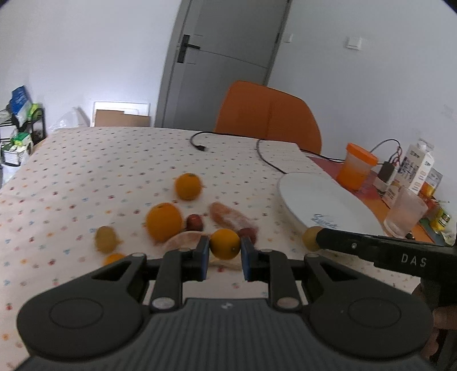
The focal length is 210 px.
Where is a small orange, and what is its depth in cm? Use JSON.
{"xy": [188, 186], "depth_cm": 28.3}
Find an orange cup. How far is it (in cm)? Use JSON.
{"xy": [359, 163], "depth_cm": 48.1}
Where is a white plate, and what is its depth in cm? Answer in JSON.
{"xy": [313, 200], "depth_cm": 36.9}
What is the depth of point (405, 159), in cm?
44.6
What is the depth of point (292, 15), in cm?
126.7
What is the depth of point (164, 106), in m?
1.543
